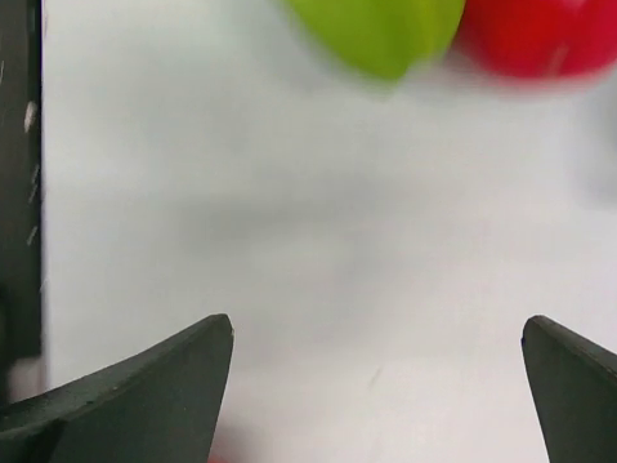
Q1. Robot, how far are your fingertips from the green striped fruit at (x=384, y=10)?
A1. roughly 8.4 cm

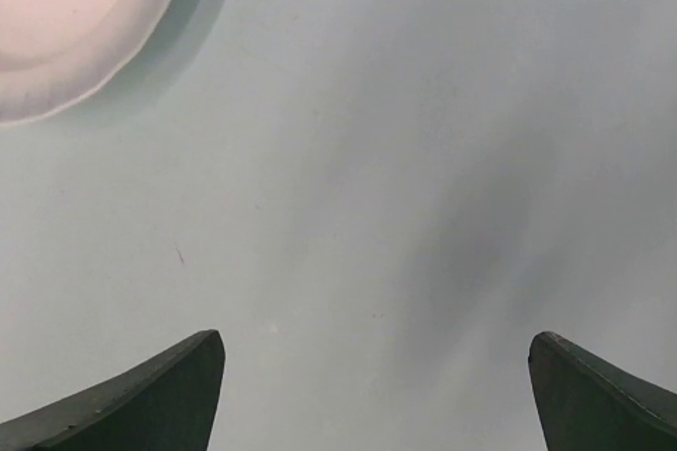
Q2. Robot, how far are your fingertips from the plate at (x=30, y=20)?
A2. roughly 33.6 cm

